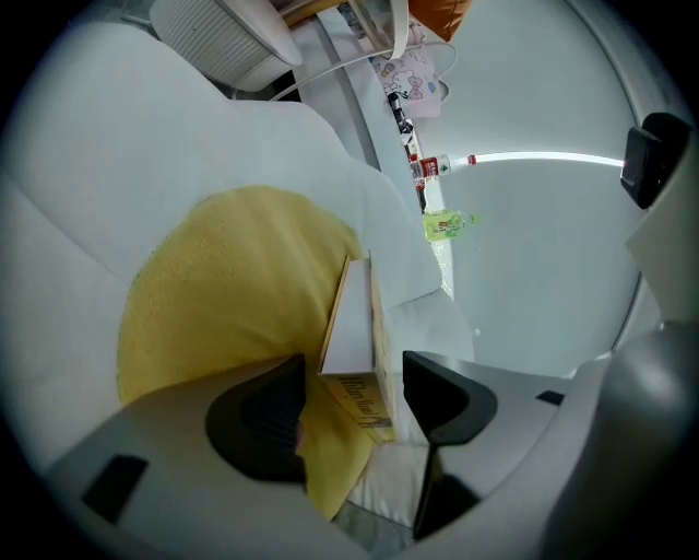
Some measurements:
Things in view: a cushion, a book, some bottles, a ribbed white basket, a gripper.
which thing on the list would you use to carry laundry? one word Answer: Basket
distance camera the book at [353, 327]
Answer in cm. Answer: 9.2cm.
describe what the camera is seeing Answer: A gripper with black fingertips is at a thick book over a white and yellow cushion, with a few bottles and a ribbed white container in the background.
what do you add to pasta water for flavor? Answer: Salt
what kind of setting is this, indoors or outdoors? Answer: Indoors, in a room
